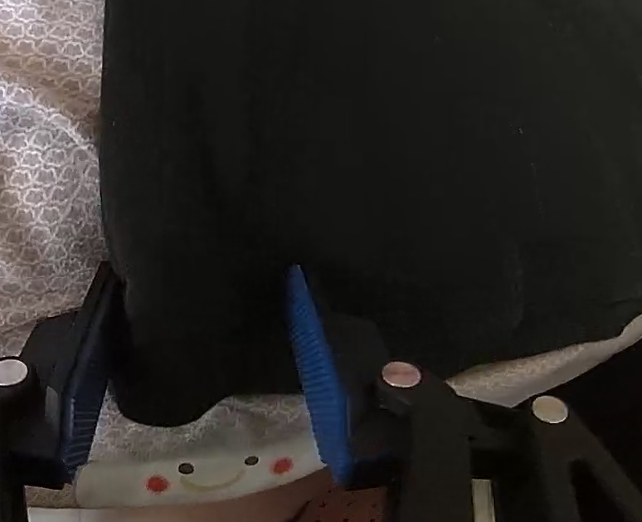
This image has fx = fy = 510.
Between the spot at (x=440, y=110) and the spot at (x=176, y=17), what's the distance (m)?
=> about 0.080 m
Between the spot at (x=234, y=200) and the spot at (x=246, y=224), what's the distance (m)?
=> about 0.006 m
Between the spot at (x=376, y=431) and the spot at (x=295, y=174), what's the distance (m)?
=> about 0.064 m
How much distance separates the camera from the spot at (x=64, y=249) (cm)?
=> about 9.6 cm
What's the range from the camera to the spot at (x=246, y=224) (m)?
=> about 0.110 m
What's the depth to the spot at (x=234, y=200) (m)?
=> about 0.108 m
